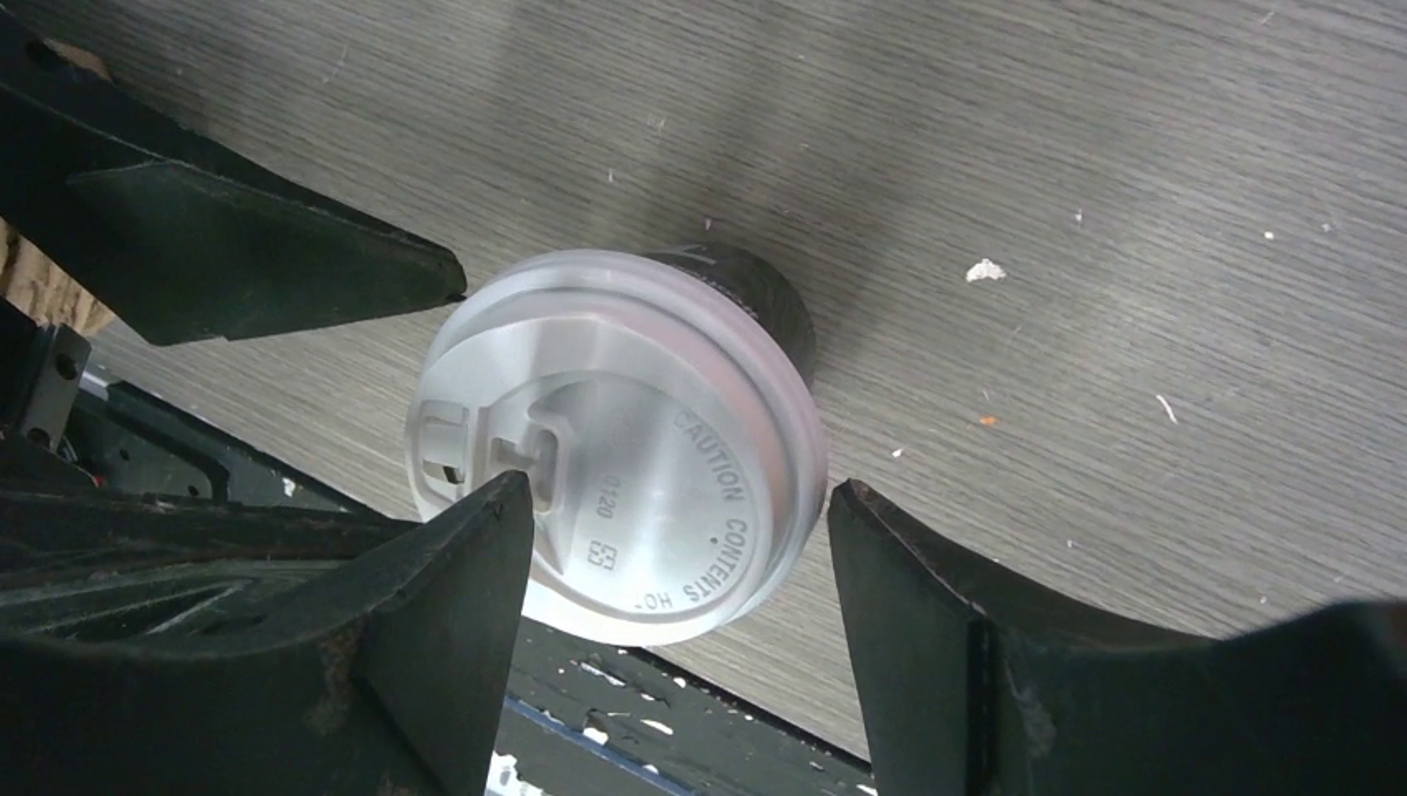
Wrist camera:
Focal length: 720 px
A grasp on the lid requires a jaw opening of about eight centimetres.
From the viewpoint of this photo, the lid is thirteen centimetres away.
